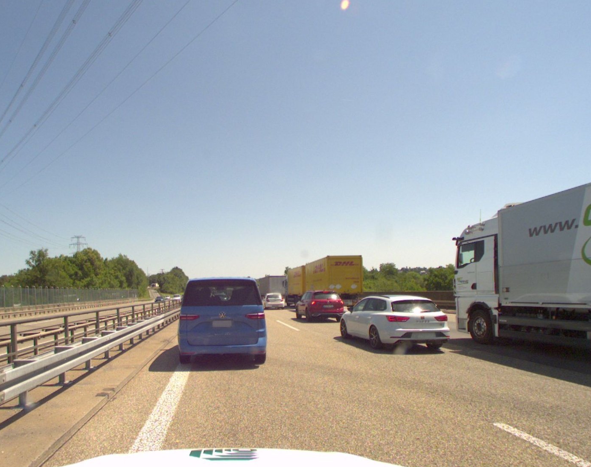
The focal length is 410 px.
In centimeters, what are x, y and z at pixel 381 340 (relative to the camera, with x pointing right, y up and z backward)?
(213, -273, -1098)

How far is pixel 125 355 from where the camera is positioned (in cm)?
878

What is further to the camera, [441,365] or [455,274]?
[455,274]

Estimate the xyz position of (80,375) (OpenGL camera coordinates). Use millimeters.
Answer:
(-3808, -2440, -6521)

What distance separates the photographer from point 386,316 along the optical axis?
1098cm

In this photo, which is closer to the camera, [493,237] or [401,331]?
[401,331]

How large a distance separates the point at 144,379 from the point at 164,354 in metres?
2.98

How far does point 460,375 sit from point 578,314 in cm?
462

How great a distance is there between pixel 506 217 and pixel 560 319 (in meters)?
2.75

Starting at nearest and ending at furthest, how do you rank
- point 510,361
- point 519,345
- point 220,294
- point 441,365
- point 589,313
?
point 220,294
point 441,365
point 510,361
point 589,313
point 519,345

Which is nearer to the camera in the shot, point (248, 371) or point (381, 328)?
point (248, 371)

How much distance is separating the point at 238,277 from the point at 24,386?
4.95 metres

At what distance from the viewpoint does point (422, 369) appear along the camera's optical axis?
8.42m

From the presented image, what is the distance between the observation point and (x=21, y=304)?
44225mm

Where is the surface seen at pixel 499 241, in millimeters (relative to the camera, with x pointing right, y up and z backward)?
(5120, -283, -12016)

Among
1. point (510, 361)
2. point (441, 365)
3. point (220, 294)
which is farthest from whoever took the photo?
point (510, 361)

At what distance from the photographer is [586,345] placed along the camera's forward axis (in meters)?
9.48

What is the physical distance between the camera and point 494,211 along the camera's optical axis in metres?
12.2

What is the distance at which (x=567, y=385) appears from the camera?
281 inches

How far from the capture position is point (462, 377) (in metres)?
7.54

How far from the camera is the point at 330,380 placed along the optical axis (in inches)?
277

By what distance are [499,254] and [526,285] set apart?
1271mm

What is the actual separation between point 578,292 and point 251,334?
6.83 metres
